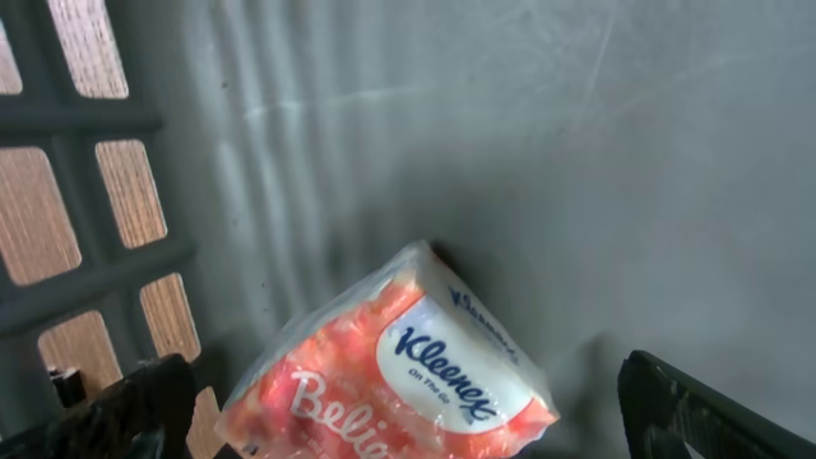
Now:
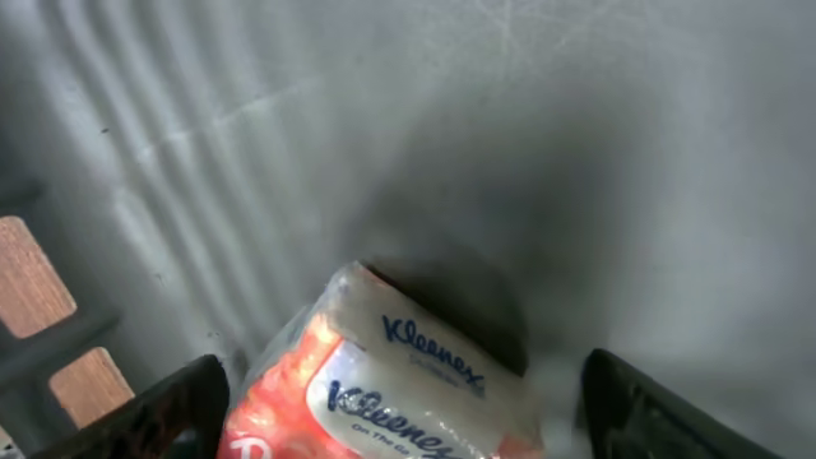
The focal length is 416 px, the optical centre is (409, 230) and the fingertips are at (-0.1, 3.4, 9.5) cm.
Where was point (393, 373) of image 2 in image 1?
[459, 329]
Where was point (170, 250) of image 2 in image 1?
[250, 202]
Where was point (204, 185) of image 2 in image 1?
[302, 151]
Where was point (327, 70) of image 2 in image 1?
[437, 81]
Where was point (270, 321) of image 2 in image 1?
[327, 286]
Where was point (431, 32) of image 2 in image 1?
[533, 71]
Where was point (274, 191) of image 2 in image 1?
[363, 169]
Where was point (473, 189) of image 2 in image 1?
[537, 197]
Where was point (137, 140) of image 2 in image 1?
[250, 100]
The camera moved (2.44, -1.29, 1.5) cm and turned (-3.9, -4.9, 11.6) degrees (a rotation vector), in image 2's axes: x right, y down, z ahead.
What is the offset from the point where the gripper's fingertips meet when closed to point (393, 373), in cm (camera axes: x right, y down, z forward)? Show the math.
Match in image 1: (459, 329)
Lens distortion: small
With the camera's turn undone = (459, 329) rotated by (3.9, 4.9, -11.6) degrees = (511, 285)
Parallax in x = 511 - 393 = 118 px
Pixels from centre = 511 - 409 = 102 px
Depth = (focal length * move right - pixels from centre * move ahead) / parallax = (416 * 2.44 - 102 * 1.5) / 118 = (1015.04 - 153) / 118 = 862.04 / 118 = 7.3 cm
Right of the camera = (x - centre x) * depth / focal length = (393 - 409) * 7.3 / 416 = -0.3 cm
Down from the camera = (y - centre y) * depth / focal length = (373 - 230) * 7.3 / 416 = 2.5 cm
Offset = (right, down, depth) - fingertips = (-0.3, 2.5, 7.3) - (-0.1, 3.4, 9.5) = (-0.2, -0.9, -2.2) cm
Would closing now pinch that exact spot? maybe
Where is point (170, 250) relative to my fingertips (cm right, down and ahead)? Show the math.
Match in image 1: (250, 202)
Lens distortion: small
With the camera's turn undone = (250, 202) rotated by (3.9, 4.9, -11.6) degrees = (284, 203)
Parallax in x = 284 - 170 = 114 px
Pixels from centre = 284 - 409 = -125 px
Depth = (focal length * move right - pixels from centre * move ahead) / parallax = (416 * 2.44 - (-125) * 1.5) / 114 = (1015.04 - (-187.5)) / 114 = 1202.54 / 114 = 10.5 cm
Right of the camera = (x - centre x) * depth / focal length = (170 - 409) * 10.5 / 416 = -6.0 cm
Down from the camera = (y - centre y) * depth / focal length = (250 - 230) * 10.5 / 416 = 0.5 cm
Offset = (right, down, depth) - fingertips = (-6.0, 0.5, 10.5) - (-0.1, 3.4, 9.5) = (-5.9, -2.9, 1.0) cm
Would closing now pinch that exact spot? no
